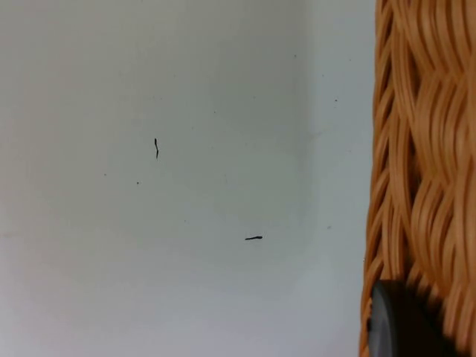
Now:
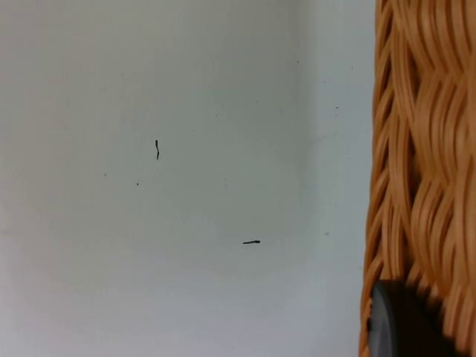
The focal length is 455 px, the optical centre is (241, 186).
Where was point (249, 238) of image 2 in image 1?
[251, 234]
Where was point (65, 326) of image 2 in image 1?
[70, 325]
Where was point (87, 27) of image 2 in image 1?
[84, 27]
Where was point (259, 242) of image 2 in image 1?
[261, 237]
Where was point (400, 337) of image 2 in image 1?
on the gripper
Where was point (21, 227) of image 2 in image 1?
[23, 229]
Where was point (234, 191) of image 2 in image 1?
[235, 188]
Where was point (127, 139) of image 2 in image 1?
[126, 138]
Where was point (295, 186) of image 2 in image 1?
[295, 181]
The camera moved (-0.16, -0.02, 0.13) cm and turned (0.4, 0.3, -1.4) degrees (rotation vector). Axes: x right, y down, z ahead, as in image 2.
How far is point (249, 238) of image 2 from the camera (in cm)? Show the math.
Match in image 1: (251, 234)
Lens distortion: small
Without the rotation = (251, 234) rotated by (-0.4, -0.3, 1.4) degrees = (247, 237)
Parallax in x = 247 - 249 = -2 px, too small to triangulate
Depth by eye ≈ 35.1 cm
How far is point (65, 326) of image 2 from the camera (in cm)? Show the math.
Match in image 1: (70, 325)
Lens distortion: small
Without the rotation = (70, 325) rotated by (-0.4, -0.3, 1.4) degrees = (64, 324)
Parallax in y = 324 - 326 = -2 px, too small to triangulate
Depth by eye ≈ 30.5 cm
